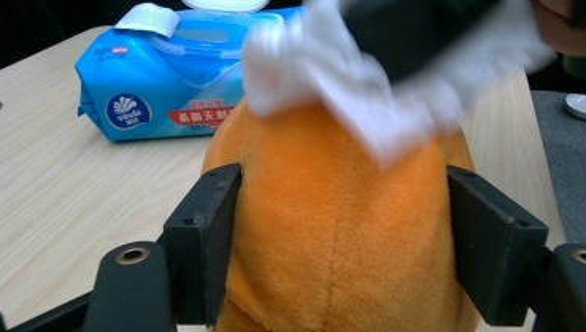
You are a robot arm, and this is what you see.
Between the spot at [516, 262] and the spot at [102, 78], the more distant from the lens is the spot at [102, 78].
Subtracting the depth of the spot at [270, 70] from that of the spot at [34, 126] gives 247 millimeters.
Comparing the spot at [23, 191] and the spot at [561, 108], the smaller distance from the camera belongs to the spot at [23, 191].
